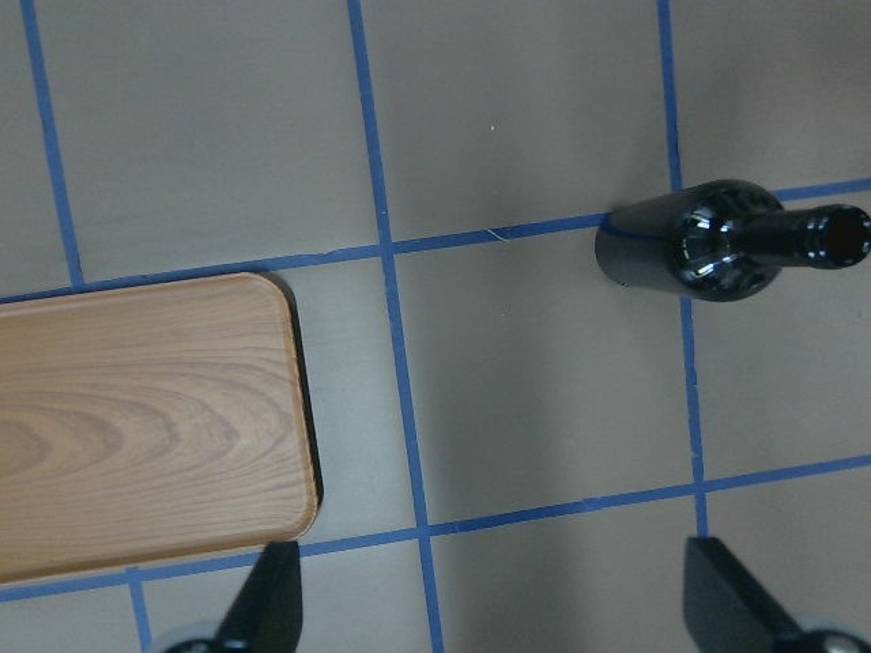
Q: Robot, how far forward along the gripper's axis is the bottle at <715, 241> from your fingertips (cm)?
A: 20.4
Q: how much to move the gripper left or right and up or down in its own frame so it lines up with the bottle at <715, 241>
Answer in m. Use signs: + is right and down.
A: (0.140, -0.084)
